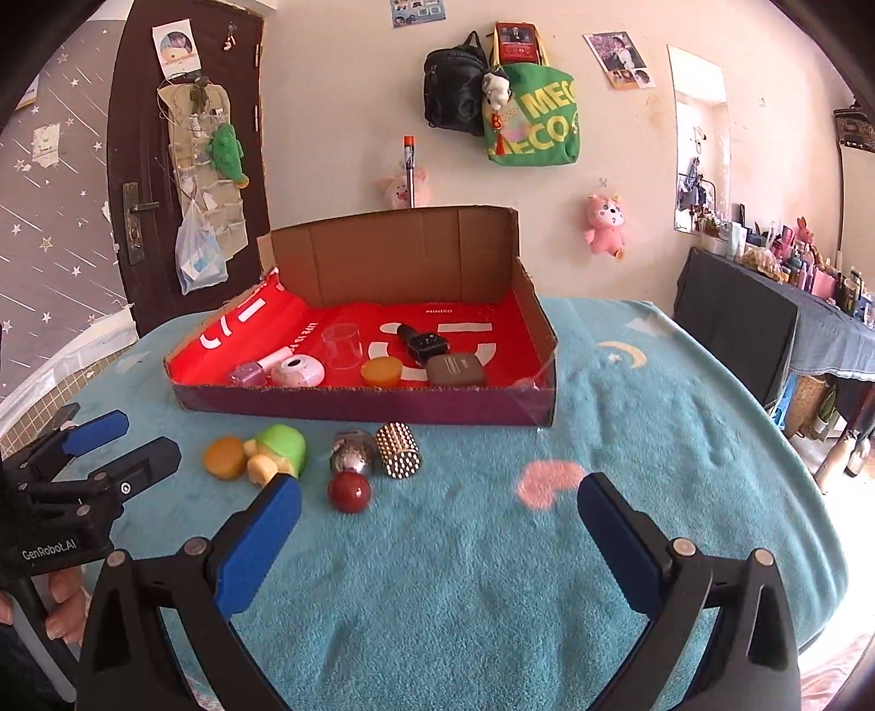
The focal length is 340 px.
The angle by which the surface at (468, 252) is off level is 90 degrees.
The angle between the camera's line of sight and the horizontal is 28 degrees.
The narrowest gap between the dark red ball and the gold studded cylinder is 1.7 centimeters.
